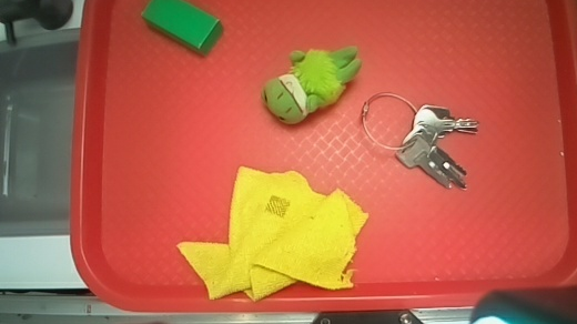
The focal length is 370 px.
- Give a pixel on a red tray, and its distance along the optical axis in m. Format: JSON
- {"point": [334, 294], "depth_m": 0.26}
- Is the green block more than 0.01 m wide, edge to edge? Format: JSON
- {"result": true}
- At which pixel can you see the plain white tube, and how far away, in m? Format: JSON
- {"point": null, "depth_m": null}
